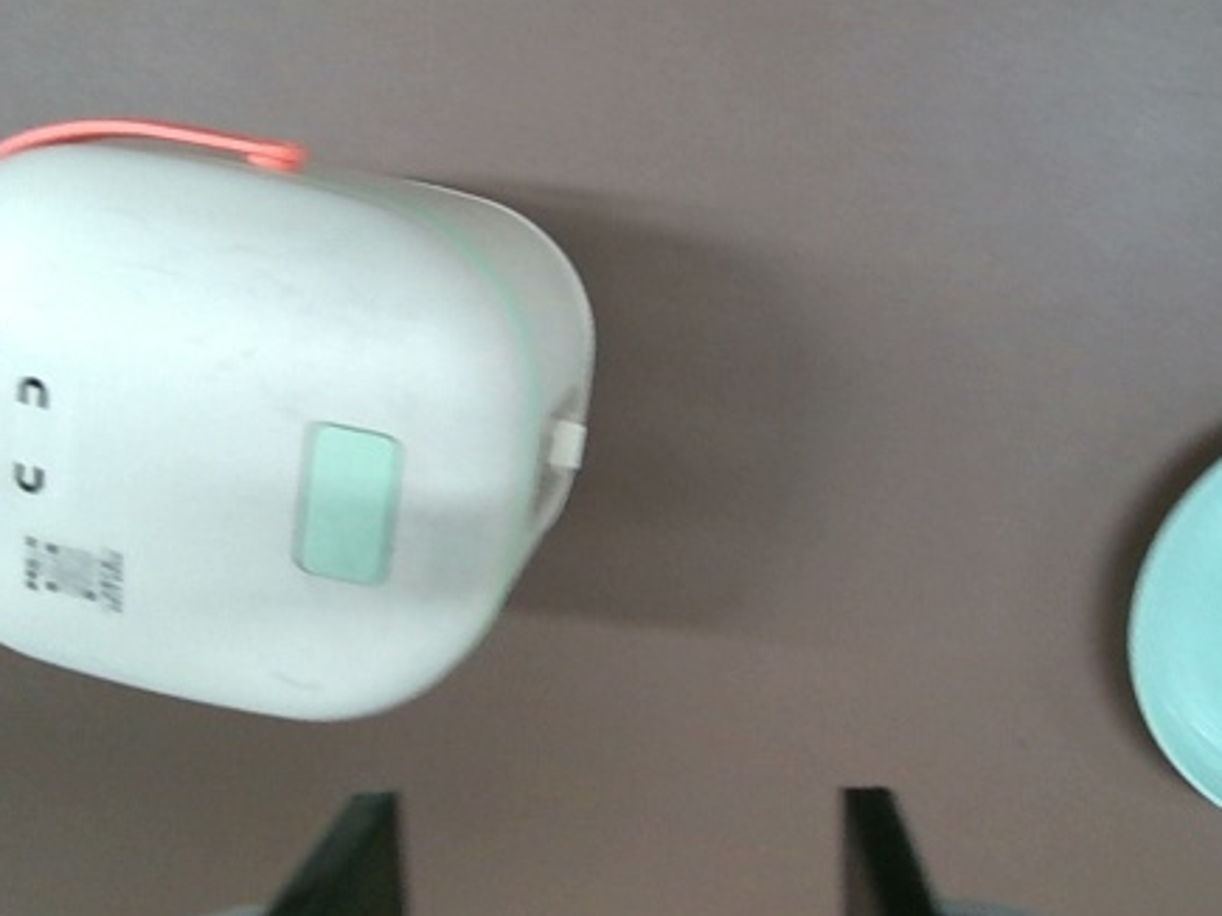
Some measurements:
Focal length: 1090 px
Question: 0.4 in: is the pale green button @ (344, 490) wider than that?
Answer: yes

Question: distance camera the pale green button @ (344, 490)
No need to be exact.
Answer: about 12 in

